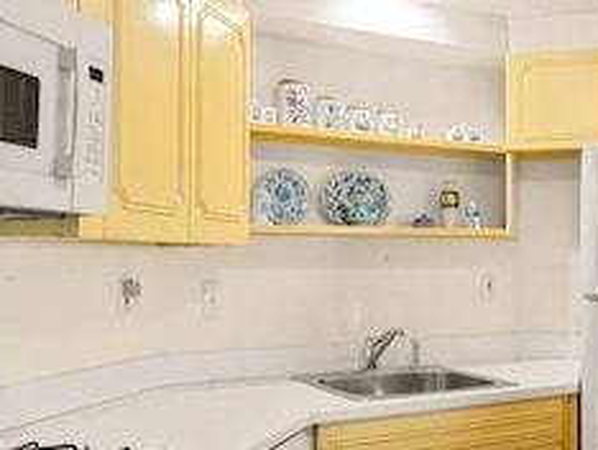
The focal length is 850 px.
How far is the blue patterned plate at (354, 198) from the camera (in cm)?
302.8
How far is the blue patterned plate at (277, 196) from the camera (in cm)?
290.0
